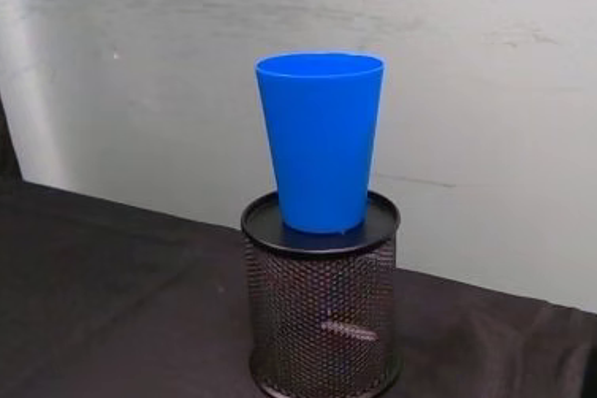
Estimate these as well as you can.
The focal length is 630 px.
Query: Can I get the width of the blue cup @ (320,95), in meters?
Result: 0.050m
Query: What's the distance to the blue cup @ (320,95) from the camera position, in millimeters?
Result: 278mm
